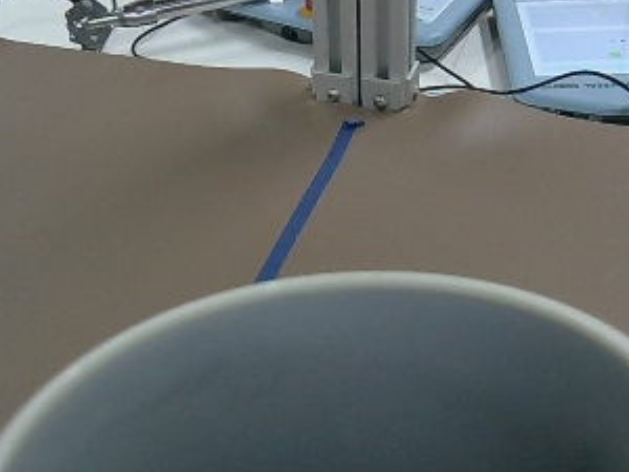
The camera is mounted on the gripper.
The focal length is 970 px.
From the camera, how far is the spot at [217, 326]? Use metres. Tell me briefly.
From the viewpoint of this photo, the spot at [217, 326] is 0.130 m away.
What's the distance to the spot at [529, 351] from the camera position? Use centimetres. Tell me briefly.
The camera sees the spot at [529, 351] at a depth of 12.4 cm.
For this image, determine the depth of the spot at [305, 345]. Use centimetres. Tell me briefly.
The spot at [305, 345] is at a depth of 13.3 cm.
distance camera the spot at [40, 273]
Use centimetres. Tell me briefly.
Measured from the camera, the spot at [40, 273] is 53.6 cm away.
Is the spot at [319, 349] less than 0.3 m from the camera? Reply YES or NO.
YES
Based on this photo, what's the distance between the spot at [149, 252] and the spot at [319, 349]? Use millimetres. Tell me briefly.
Taking depth into account, the spot at [149, 252] and the spot at [319, 349] are 421 mm apart.
